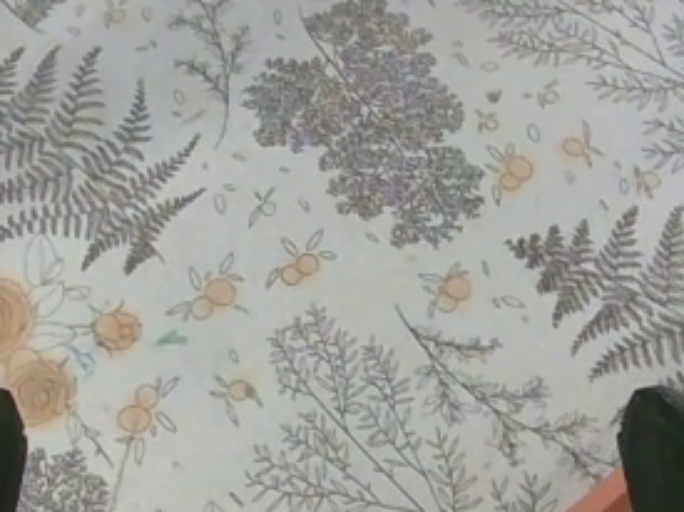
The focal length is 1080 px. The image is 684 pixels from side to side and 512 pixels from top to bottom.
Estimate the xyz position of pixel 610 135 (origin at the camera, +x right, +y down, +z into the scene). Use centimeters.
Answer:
(11.1, -5.0, 44.8)

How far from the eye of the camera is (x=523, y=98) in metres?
0.46

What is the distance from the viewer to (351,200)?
1.467 feet

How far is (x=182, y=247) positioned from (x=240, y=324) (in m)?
0.04

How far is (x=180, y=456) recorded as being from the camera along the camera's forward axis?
0.41m

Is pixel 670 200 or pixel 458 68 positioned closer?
pixel 670 200

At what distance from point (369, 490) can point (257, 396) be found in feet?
0.19

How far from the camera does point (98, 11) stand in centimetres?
50.9

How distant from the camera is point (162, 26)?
50.0 centimetres

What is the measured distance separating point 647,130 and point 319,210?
0.14 meters

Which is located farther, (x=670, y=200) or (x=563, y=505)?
(x=670, y=200)

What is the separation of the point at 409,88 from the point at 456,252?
0.271ft

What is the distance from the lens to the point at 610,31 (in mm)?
472

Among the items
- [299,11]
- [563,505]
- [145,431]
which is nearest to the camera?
[563,505]

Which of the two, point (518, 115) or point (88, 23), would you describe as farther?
point (88, 23)

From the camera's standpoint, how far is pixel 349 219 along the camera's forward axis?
44.3 cm

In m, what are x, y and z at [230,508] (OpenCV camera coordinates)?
(-0.041, 0.093, 0.394)

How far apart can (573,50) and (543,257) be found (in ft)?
0.33

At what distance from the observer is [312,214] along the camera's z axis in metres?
0.45

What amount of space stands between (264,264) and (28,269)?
10.0 cm

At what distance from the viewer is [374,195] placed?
17.62 inches

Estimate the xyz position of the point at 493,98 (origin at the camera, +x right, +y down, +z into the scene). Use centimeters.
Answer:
(6.5, -6.7, 46.3)

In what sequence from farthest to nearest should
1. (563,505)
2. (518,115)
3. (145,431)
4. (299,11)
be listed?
(299,11), (518,115), (145,431), (563,505)
